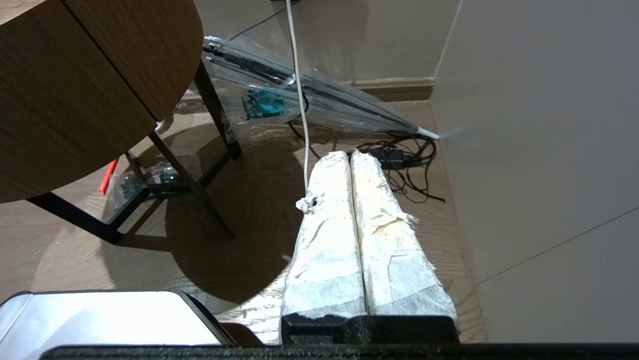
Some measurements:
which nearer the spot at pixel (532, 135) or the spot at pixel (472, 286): spot at pixel (532, 135)
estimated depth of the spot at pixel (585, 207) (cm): 30.8
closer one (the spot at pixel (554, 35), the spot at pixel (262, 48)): spot at pixel (554, 35)
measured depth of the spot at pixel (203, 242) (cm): 77.8
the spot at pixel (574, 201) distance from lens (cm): 32.2
